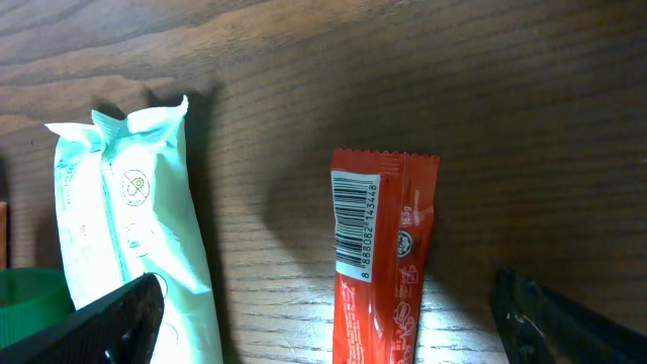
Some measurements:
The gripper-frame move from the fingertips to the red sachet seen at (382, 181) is one inch to the right, one inch up and one inch forward.
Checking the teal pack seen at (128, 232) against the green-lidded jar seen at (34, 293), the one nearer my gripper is the teal pack.
